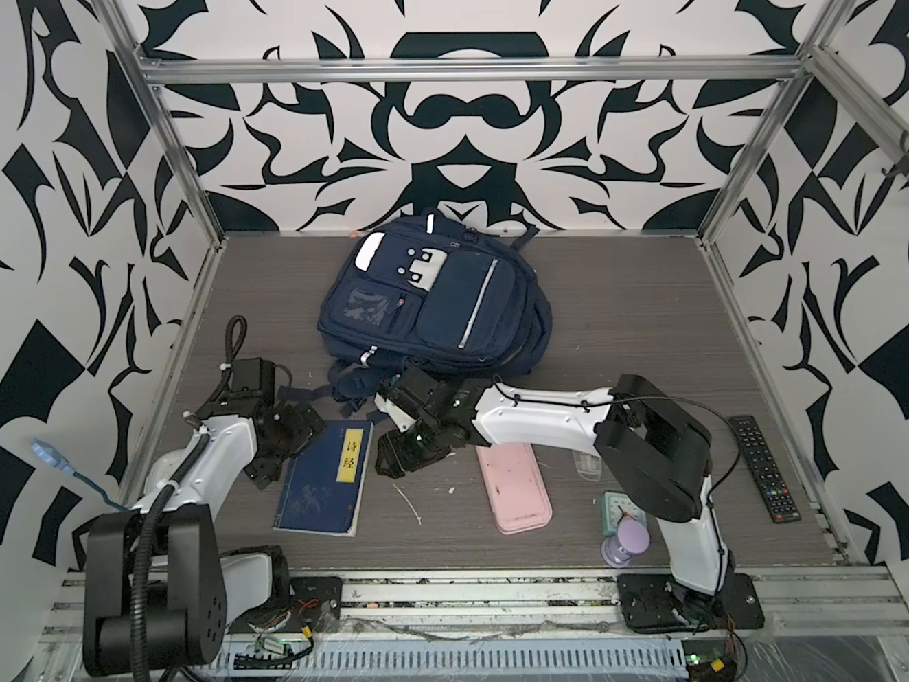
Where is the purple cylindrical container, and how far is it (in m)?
(632, 538), 0.731 m
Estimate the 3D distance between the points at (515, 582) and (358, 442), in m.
0.330
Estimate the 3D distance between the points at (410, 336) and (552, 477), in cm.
35.8
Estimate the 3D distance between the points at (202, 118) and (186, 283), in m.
0.371
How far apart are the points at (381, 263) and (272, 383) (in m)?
0.432
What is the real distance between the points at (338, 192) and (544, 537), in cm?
81.6
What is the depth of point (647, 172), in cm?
116.4
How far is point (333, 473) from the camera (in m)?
0.864
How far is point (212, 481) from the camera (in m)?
0.511
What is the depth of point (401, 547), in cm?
81.2
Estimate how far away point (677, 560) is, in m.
0.630
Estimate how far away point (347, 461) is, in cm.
87.8
